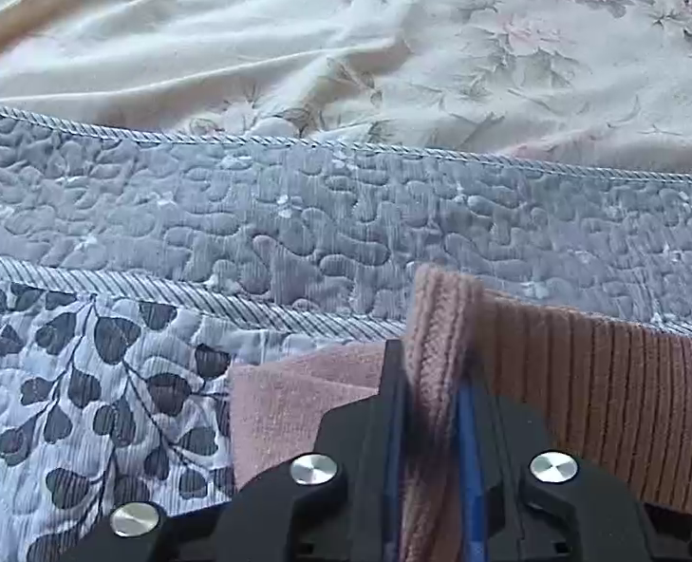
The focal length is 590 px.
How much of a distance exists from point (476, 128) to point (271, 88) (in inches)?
6.93

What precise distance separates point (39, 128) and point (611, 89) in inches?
21.92

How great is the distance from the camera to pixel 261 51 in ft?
1.658

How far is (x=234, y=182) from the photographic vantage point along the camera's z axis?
15.44 inches

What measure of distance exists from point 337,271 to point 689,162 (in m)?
0.355

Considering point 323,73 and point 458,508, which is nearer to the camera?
point 458,508

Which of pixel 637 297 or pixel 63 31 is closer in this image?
pixel 637 297

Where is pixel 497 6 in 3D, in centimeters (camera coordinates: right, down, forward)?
(18.0, -33.2, 63.4)

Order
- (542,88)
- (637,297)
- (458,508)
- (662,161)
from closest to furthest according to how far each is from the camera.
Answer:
(458,508), (637,297), (662,161), (542,88)

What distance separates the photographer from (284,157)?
0.414 meters

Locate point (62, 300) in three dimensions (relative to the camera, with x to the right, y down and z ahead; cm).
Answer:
(-17.0, 1.6, 32.0)

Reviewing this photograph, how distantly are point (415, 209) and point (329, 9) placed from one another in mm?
296

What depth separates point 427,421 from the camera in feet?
0.369

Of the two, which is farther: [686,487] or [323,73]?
[323,73]

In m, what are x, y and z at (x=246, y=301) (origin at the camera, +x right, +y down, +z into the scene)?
(-0.059, 0.013, 0.342)

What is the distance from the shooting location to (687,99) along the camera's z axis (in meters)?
0.552

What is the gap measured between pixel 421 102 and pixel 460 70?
8.4cm

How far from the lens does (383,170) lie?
42.3 centimetres

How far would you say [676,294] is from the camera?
392 millimetres

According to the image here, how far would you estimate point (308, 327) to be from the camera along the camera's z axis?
13.63 inches

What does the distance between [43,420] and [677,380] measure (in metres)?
0.285

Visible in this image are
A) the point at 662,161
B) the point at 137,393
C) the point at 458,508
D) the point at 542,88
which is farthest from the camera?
the point at 542,88

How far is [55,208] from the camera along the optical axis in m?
0.377
